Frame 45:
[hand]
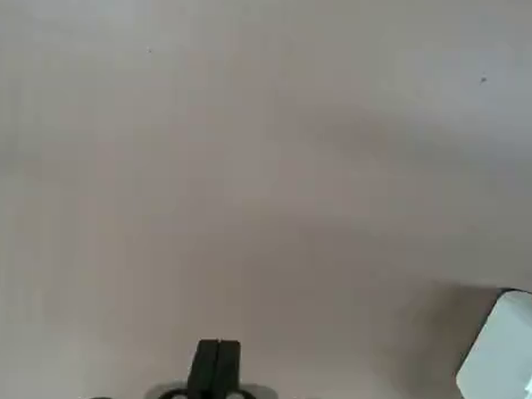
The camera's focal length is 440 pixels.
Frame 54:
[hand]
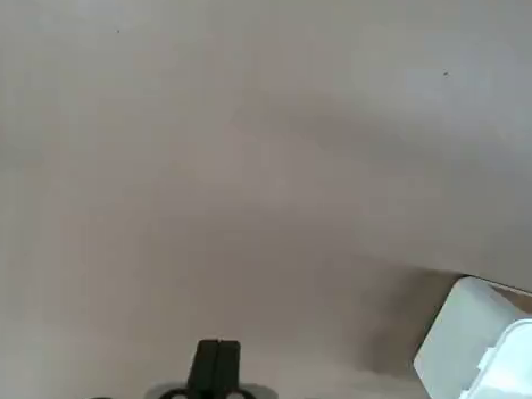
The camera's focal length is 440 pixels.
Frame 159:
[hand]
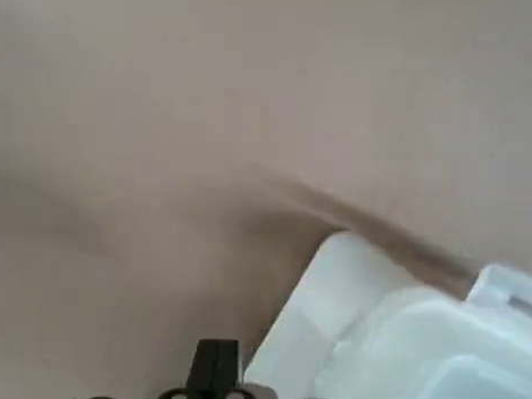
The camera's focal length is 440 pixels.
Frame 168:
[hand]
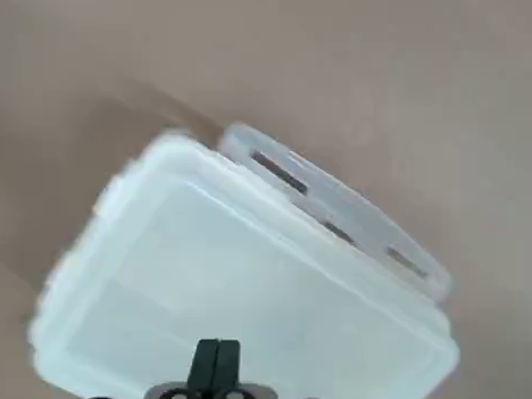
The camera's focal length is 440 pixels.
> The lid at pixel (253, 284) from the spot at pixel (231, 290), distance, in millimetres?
12 mm
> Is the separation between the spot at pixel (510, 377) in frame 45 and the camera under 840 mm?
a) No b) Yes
b
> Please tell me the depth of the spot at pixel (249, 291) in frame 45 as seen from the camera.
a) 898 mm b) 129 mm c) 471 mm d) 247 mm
c
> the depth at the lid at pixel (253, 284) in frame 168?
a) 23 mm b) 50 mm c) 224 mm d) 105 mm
c
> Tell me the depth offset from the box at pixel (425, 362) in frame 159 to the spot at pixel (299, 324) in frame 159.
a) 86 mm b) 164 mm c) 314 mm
a
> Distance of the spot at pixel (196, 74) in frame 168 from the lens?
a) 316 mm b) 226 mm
a
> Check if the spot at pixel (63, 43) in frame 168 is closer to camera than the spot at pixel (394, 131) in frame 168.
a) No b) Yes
b
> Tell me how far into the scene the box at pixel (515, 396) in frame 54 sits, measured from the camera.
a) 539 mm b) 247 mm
a
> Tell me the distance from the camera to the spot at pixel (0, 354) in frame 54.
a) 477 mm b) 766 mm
a
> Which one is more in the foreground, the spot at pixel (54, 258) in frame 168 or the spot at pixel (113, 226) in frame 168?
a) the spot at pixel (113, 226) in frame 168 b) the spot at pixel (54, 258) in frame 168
a
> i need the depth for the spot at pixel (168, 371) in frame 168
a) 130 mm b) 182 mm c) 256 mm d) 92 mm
c
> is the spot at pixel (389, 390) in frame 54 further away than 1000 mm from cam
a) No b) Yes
a
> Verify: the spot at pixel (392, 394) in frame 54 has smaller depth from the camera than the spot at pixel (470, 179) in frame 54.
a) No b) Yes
a
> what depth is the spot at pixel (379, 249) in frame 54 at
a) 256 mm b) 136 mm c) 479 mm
c
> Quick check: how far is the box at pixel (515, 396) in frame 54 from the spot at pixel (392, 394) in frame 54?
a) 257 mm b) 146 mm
b
